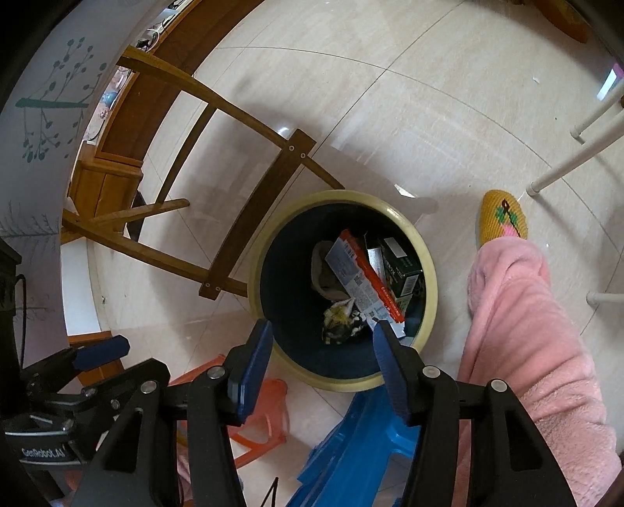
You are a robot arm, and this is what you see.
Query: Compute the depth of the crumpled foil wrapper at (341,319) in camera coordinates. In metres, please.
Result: roughly 0.378 m
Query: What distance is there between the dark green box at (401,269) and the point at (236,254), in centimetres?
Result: roughly 34.8 cm
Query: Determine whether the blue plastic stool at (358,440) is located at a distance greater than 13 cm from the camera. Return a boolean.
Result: true
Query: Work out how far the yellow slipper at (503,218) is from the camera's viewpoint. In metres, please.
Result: roughly 0.347 m
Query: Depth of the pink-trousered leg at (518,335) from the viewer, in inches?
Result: roughly 7.1 in
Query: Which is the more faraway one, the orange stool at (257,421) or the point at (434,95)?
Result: the orange stool at (257,421)
